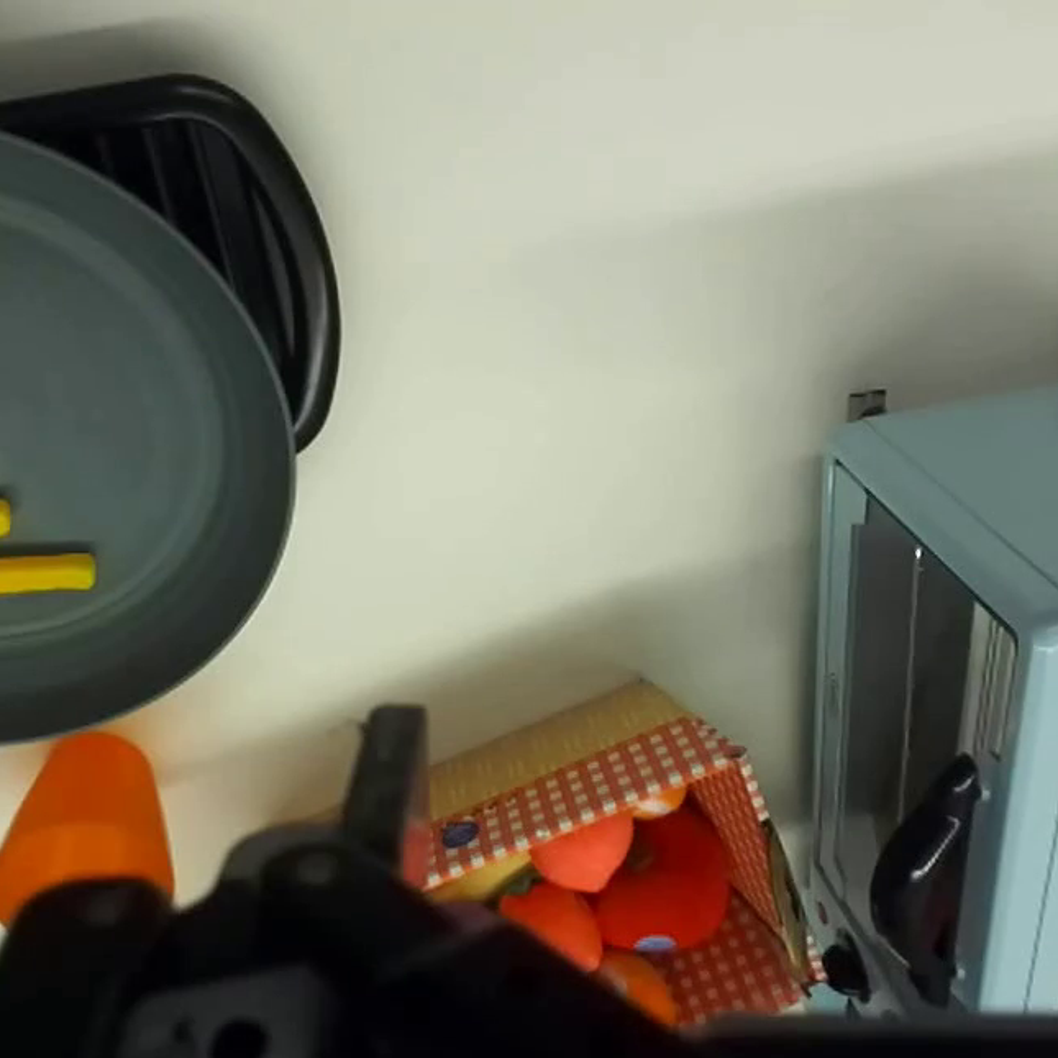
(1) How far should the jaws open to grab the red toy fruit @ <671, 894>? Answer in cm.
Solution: The red toy fruit @ <671, 894> measures 5.9 centimeters across.
